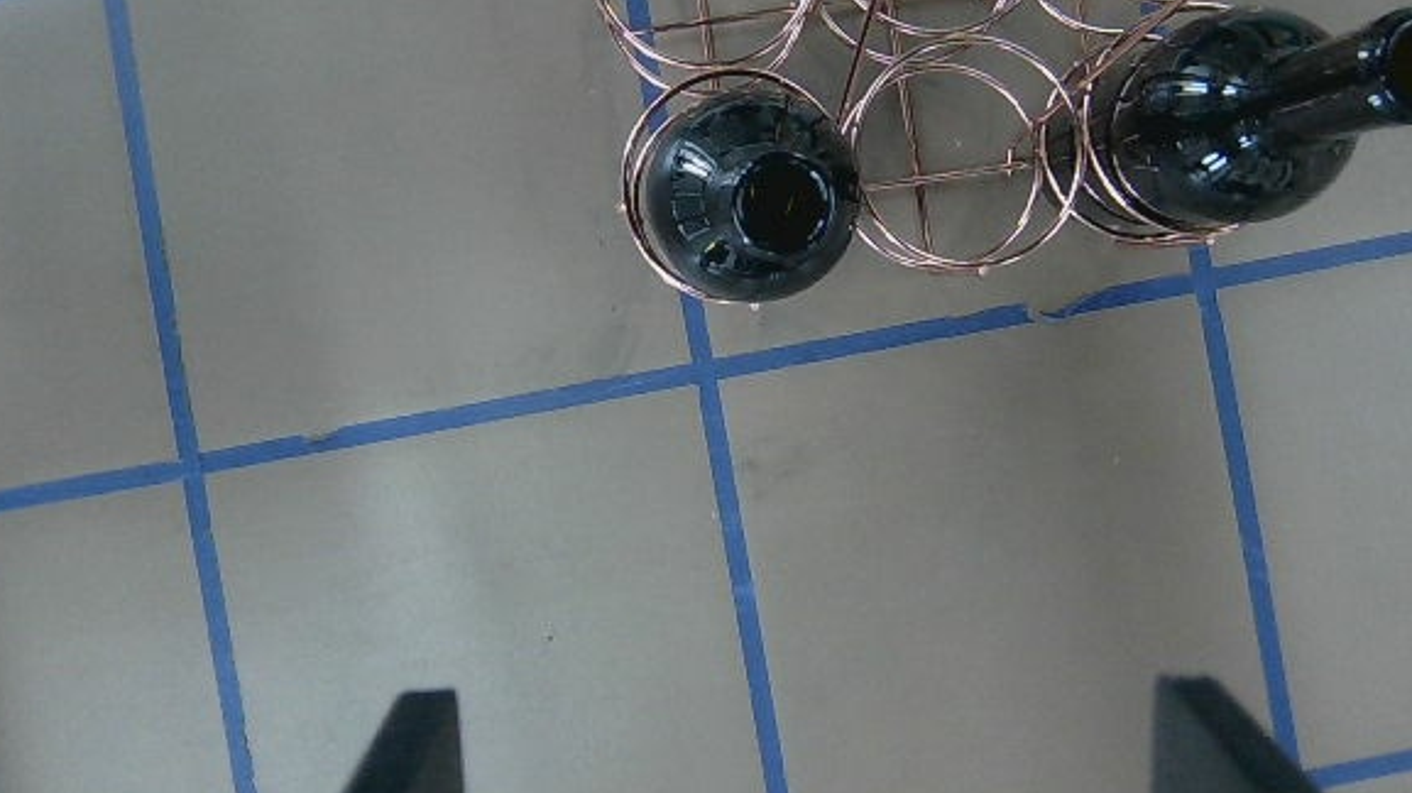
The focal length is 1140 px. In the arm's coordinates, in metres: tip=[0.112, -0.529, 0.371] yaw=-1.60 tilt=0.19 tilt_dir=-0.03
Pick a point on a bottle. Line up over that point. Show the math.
Bottle: pixel (1229, 118)
Going straight down, the gripper lands at: (746, 471)
Offset right in the picture ≈ 0.151 m
Offset up in the picture ≈ 0.122 m
Picture right, in the arm's axes = (cos(yaw), sin(yaw)) = (cos(-1.60), sin(-1.60)) = (-0.029, -1.000)
Picture up, in the arm's axes = (-sin(yaw), cos(yaw)) = (1.000, -0.029)
Move = offset right * picture right + offset up * picture up = 0.151 * (-0.029, -1.000) + 0.122 * (1.000, -0.029) = (0.118, -0.155) m
New position = tip + move = (0.112, -0.529) + (0.118, -0.155) = (0.230, -0.684) m
Length of the move = sqrt(0.118^2 + (-0.155)^2) = 0.195 m
Lined up already (within 0.02 m)? 0.195 >= 0.02, so no
